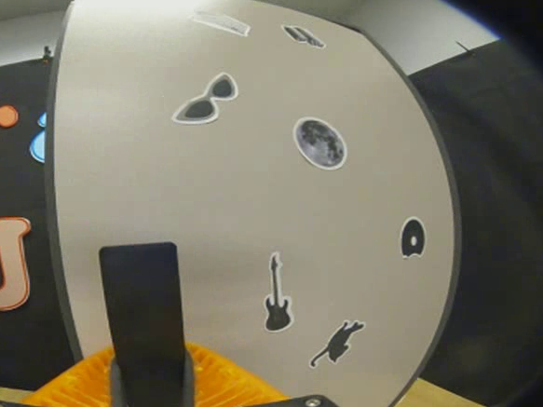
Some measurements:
1. The point at column 228, row 214 nearer to the lens than the point at column 200, row 358?
No
2. The point at column 128, row 349 nearer to the lens than the point at column 359, row 313?
Yes
3. The point at column 98, row 375 nearer to the lens than the point at column 177, row 379?
Yes
4. The point at column 266, row 322 nearer to the lens than the door handle at column 146, row 326?
No
